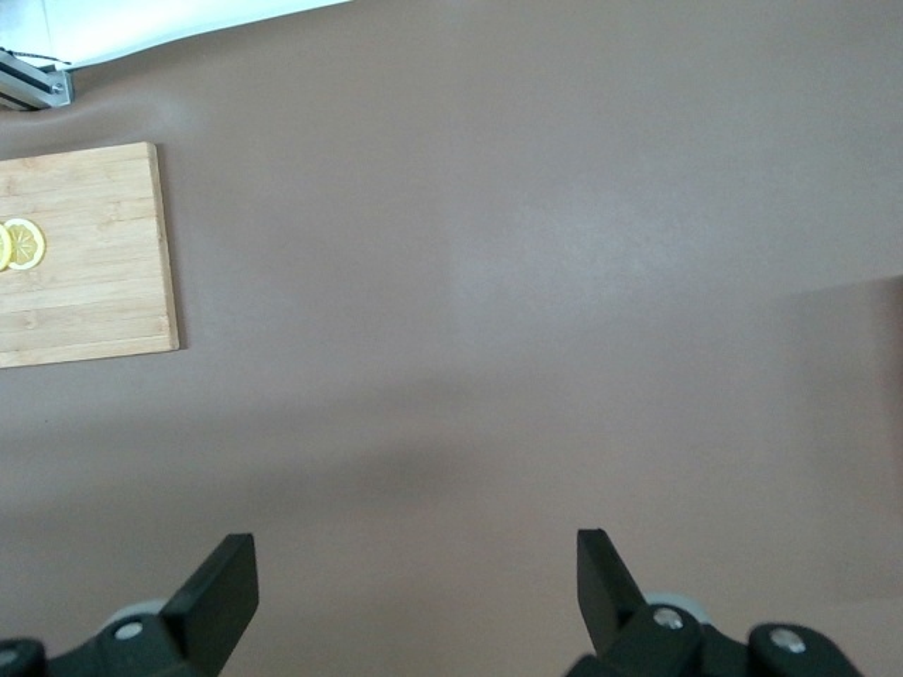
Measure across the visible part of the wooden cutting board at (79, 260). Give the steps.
Physical span ≈ 24.0 cm
Edges: (67, 152), (90, 358)
Span in pixels = √((90 - 67)² + (358 - 152)²) = 207 px
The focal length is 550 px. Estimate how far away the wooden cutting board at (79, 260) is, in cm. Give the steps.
Distance = focal length · physical span / span in pixels = 550 · 24.0 / 207 = 63.8 cm
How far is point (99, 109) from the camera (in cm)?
63.6
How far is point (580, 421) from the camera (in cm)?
59.7
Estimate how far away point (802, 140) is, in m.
0.56
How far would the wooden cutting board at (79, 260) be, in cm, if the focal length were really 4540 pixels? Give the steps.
Distance = focal length · physical span / span in pixels = 4540 · 24.0 / 207 = 526.4 cm
